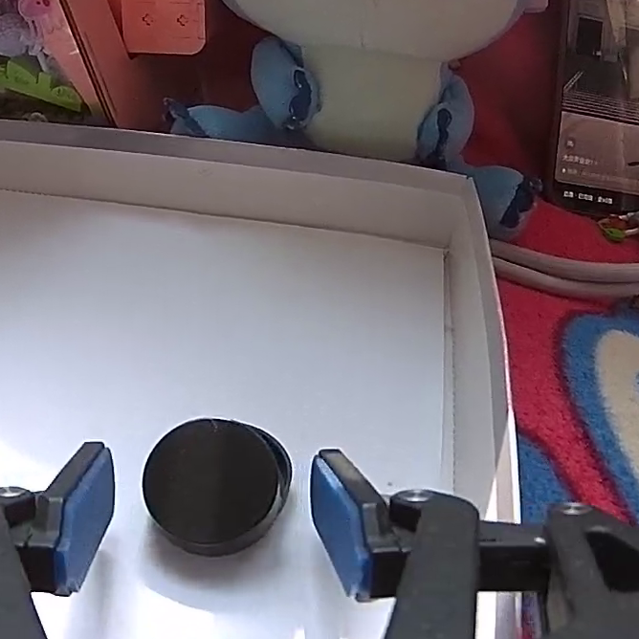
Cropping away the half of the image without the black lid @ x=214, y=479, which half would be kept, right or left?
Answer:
Left.
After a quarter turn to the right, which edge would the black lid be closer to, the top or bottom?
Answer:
Top.
